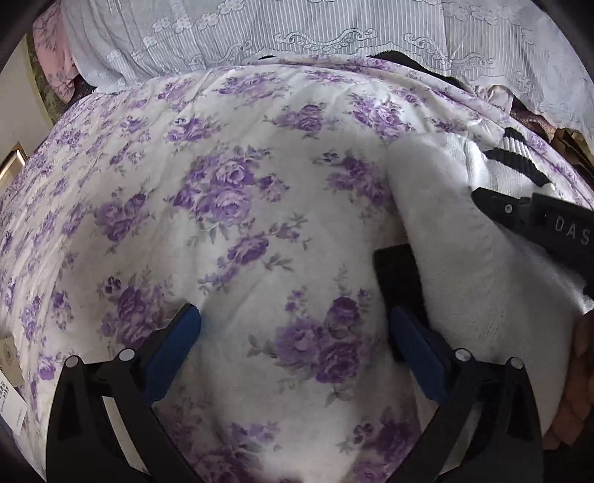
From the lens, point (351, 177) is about 13.6 centimeters away.
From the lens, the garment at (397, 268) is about 10.8 centimeters away.
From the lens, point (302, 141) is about 15.2 centimeters away.
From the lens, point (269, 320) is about 9.1 centimeters away.
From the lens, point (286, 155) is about 14.5 centimeters away.
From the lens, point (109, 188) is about 13.7 centimeters away.
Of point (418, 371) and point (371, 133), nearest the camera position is point (418, 371).
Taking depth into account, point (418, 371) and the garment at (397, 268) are 5.4 centimeters apart.
